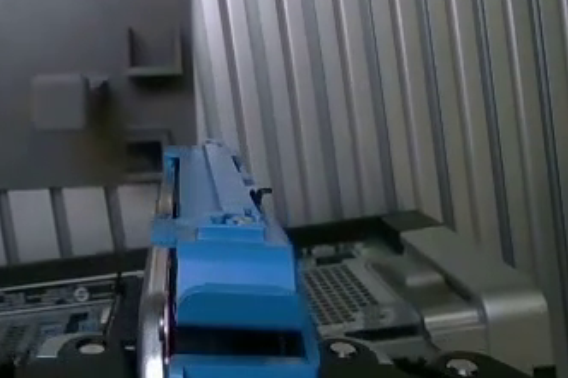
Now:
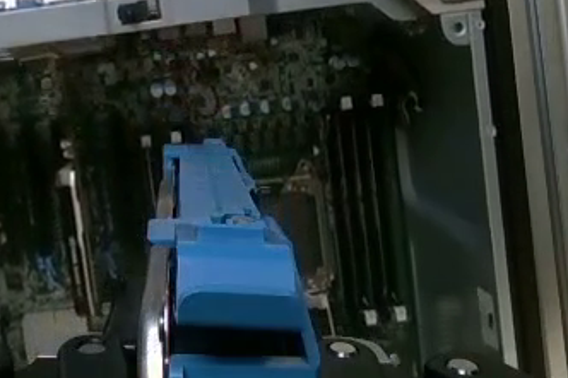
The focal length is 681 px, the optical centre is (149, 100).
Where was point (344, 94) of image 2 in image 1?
hidden
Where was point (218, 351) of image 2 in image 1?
on the gripper
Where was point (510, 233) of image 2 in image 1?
out of view
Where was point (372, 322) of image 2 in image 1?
out of view
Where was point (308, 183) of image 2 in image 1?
out of view
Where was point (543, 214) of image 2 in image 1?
out of view
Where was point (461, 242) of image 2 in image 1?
out of view
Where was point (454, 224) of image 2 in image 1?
out of view
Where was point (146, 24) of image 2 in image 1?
out of view
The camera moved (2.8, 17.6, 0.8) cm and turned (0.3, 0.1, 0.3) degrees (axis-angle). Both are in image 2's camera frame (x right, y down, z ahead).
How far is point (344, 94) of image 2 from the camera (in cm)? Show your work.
Match in image 1: hidden, so can't triangulate
Depth by eye ≈ 46.4 cm
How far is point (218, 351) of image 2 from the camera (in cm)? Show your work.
Match in image 1: it moves with the camera, so can't triangulate
Depth by eye ≈ 10.7 cm
